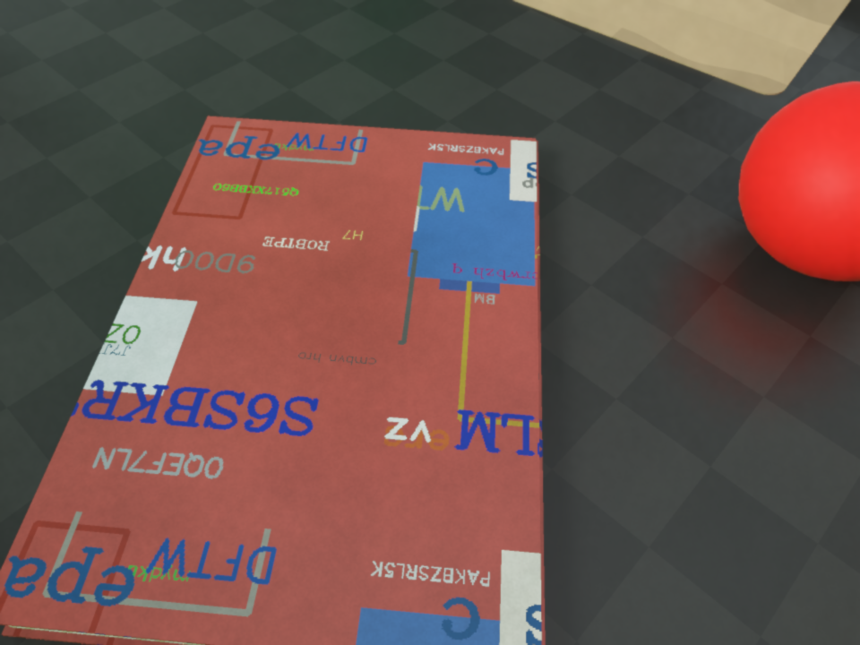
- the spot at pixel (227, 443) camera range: 20 centimetres
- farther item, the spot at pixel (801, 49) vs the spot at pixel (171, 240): the spot at pixel (801, 49)
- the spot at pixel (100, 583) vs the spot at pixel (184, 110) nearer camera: the spot at pixel (100, 583)
